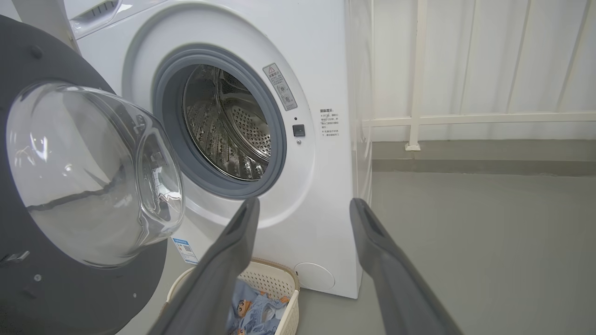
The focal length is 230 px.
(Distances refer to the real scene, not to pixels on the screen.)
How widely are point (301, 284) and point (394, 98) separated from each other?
2.959 feet

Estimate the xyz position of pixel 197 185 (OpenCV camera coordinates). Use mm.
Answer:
(-250, 47, 576)

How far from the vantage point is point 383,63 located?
101.7cm

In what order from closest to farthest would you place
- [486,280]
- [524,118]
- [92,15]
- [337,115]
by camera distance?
1. [337,115]
2. [92,15]
3. [486,280]
4. [524,118]

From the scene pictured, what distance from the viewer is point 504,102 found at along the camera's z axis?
934mm

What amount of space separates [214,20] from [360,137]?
0.323 meters

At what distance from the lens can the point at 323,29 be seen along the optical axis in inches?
12.17

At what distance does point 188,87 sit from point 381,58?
837 mm

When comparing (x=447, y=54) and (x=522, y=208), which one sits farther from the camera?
(x=447, y=54)

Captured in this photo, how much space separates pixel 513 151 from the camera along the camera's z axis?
38.05 inches

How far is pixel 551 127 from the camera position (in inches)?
37.28

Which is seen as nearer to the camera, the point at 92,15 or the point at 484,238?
the point at 92,15

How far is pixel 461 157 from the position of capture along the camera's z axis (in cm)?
100.8

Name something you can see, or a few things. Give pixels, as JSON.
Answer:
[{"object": "door", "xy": [42, 60]}]

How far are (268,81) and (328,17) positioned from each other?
0.137 meters

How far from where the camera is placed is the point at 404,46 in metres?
0.959

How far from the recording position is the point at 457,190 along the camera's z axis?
0.902 m

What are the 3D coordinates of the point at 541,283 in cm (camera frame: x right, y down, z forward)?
(60.1, 28.4, 52.6)
